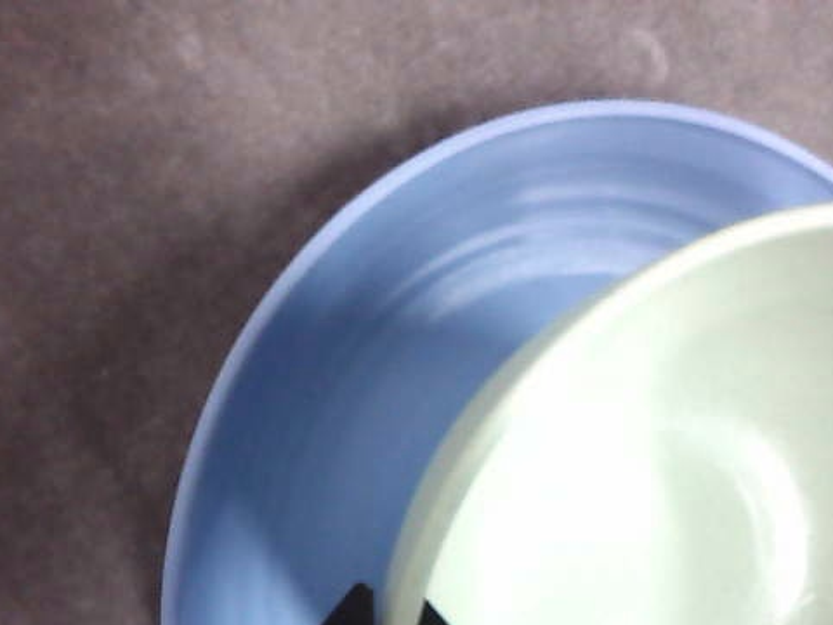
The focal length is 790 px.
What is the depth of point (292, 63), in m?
0.169
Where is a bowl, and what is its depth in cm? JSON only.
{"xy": [669, 525], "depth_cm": 16.8}
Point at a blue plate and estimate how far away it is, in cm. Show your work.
Location: (537, 207)
Opposite edges: (165, 565), (712, 113)
Size in pixels = √((712 − 165)² + (565 − 113)²) = 710 px
Physical size ≈ 14.1 cm
Distance = focal length × physical size / size in pixels = 790 × 14.1 / 710 = 15.7 cm
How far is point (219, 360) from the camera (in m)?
0.162
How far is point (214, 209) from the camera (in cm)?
16.3
